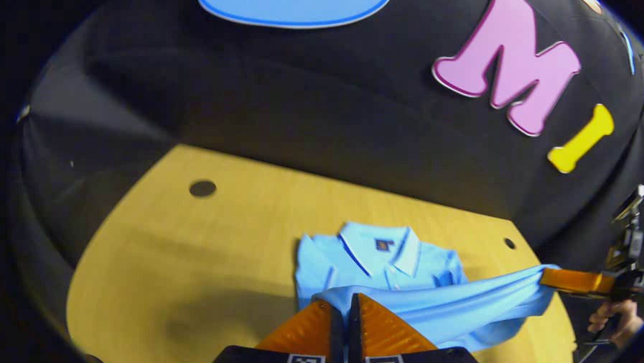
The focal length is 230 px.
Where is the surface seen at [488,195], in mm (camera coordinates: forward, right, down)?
(503, 449, 39)

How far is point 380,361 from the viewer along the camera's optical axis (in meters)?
0.056

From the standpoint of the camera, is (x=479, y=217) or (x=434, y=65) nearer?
(x=434, y=65)

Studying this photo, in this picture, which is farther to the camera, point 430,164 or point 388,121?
point 430,164

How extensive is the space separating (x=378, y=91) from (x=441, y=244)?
1.243 feet

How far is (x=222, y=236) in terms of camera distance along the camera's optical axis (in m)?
0.337

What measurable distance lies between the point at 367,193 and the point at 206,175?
14.56 inches

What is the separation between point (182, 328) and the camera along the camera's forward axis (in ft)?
0.612

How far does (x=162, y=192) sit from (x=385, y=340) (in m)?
0.459

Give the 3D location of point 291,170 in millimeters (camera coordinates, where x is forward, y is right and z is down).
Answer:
(530, -72, -29)

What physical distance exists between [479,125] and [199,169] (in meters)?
0.586

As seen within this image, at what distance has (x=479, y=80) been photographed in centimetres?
28.4

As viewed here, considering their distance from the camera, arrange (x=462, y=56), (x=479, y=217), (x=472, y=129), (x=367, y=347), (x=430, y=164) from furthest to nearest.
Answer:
1. (x=479, y=217)
2. (x=430, y=164)
3. (x=472, y=129)
4. (x=462, y=56)
5. (x=367, y=347)

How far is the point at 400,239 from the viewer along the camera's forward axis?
0.416 meters

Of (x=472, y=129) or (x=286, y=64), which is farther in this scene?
(x=472, y=129)

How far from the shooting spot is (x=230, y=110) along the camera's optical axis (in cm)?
37.4

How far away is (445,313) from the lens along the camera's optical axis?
144mm

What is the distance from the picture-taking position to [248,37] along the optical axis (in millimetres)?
267

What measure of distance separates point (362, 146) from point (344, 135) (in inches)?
1.79

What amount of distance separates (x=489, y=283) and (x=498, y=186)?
43.4 centimetres

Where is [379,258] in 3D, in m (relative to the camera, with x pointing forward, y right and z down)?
(0.367, 0.097, 0.151)

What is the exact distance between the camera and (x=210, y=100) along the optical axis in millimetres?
353

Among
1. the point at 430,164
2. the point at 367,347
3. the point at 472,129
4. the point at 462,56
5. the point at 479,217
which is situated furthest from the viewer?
the point at 479,217
